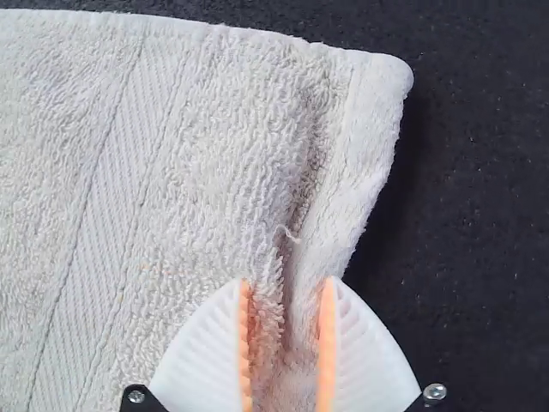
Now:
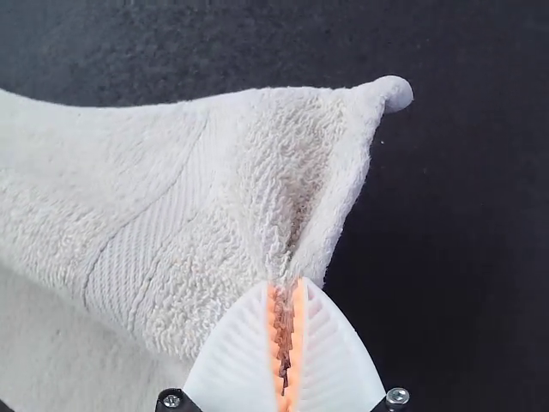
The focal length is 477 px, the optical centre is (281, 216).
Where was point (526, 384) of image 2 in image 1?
out of view
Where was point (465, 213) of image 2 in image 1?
out of view
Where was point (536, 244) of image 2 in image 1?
out of view
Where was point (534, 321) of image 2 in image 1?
out of view
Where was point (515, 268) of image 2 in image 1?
out of view
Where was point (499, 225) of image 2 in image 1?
out of view
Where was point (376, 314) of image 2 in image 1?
out of view
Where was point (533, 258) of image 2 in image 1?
out of view
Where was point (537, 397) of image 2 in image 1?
out of view
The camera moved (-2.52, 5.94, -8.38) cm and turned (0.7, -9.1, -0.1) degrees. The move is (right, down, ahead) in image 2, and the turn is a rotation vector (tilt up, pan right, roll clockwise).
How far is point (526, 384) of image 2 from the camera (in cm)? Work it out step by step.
Same point in image 1: out of view, so can't triangulate
Depth by eye ~ 15.8 cm
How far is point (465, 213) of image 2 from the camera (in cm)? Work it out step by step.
Same point in image 1: out of view, so can't triangulate
Depth by eye ~ 18.3 cm
